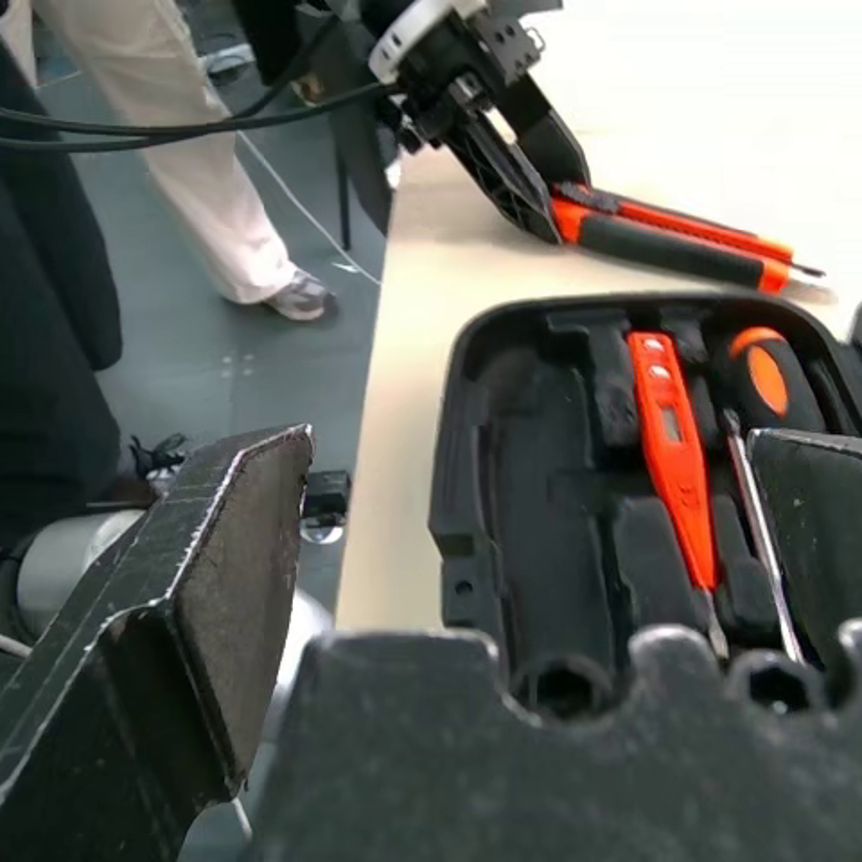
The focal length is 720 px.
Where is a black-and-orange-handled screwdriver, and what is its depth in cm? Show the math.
Pixel: (670, 444)
Endpoints: (661, 499), (708, 488)
Apparent span = sqrt((708 - 661)^2 + (499 - 488)^2) = 48 px
True span: about 1.6 cm
Depth = focal length * true span / apparent span = 720 * 1.6 / 48 = 24.0 cm
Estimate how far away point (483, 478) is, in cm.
23.5
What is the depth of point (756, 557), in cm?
21.5
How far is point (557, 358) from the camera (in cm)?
28.3
